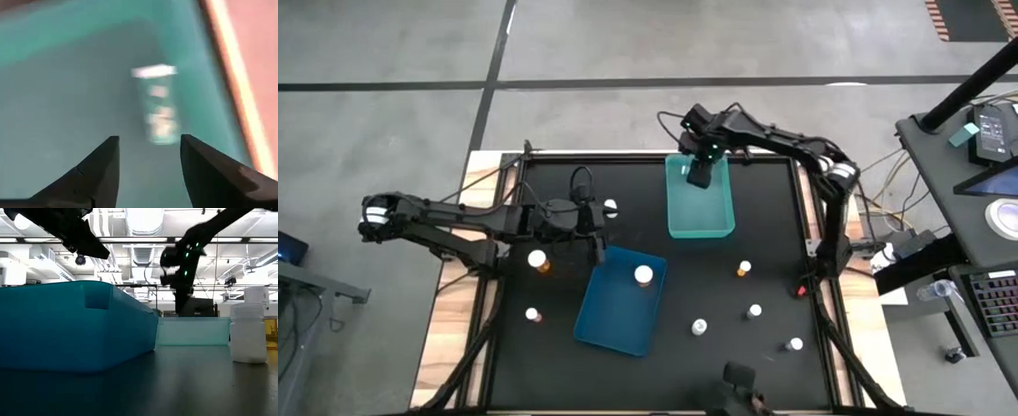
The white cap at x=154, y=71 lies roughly 11 cm from the fingertips.
